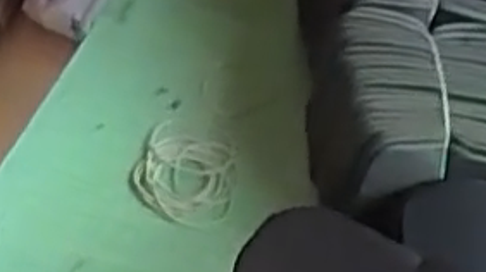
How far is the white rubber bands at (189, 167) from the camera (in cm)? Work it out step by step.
Edge pixels: (177, 119), (177, 223)
Real span ≈ 7.0 cm
Apparent span = 223 - 119 = 104 px
Focal length ≈ 990 px
Distance = focal length · real span / apparent span = 990 · 7.0 / 104 = 66.6 cm
